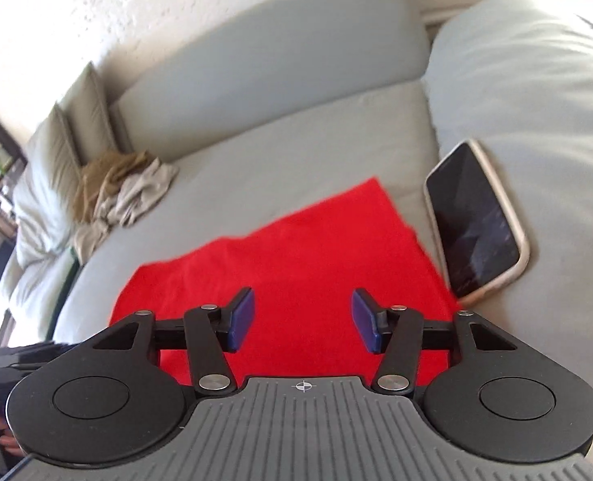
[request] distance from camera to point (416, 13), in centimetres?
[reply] I'd estimate 40.4 centimetres.
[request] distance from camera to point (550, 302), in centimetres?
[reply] I'd estimate 14.4 centimetres.
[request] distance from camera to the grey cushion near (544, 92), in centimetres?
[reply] I'd estimate 19.7 centimetres.
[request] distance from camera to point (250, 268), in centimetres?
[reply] I'd estimate 32.2 centimetres.
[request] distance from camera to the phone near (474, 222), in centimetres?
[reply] I'd estimate 22.5 centimetres.
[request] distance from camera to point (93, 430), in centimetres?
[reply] I'd estimate 3.8 centimetres.
